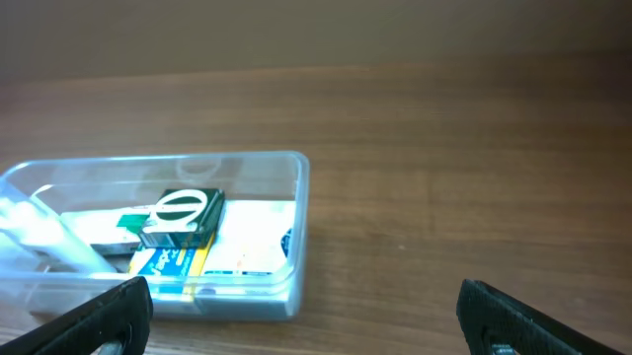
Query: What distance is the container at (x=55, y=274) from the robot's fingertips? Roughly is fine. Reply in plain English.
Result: Around 0.26 meters to the container.
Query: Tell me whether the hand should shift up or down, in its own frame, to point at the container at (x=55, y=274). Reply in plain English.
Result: It's down.
